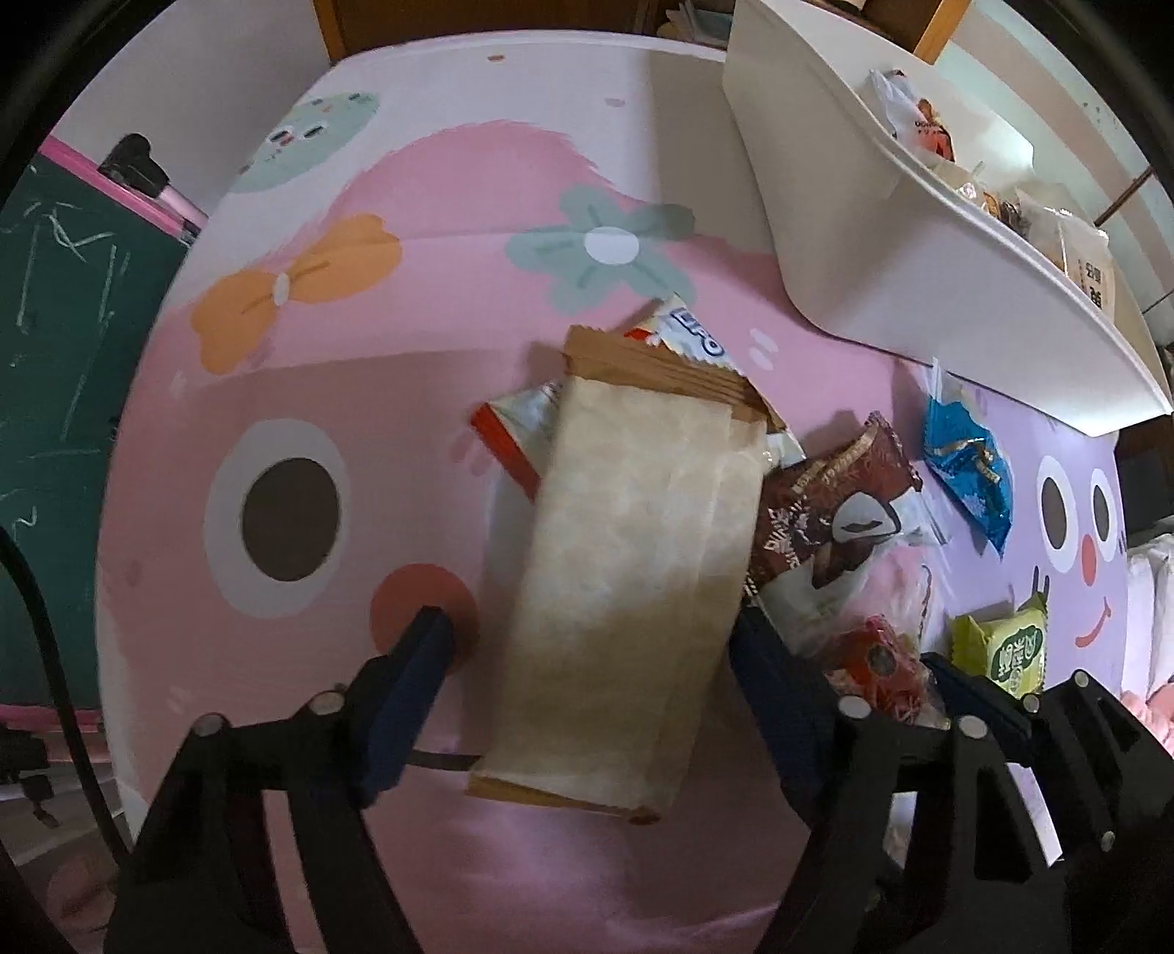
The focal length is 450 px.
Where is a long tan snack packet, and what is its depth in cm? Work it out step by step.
Pixel: (639, 529)
Endpoints: (526, 560), (737, 607)
Size in the image = √((737 - 526)² + (607 - 560)²) = 216 px
True size ≈ 5.3 cm
Depth = focal length × true size / size in the image = 450 × 5.3 / 216 = 11.0 cm
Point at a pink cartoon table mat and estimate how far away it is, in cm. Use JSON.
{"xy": [331, 382], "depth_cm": 13.6}
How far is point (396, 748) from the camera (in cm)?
7.4
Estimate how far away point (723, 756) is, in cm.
11.7
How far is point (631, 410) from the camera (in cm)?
10.8
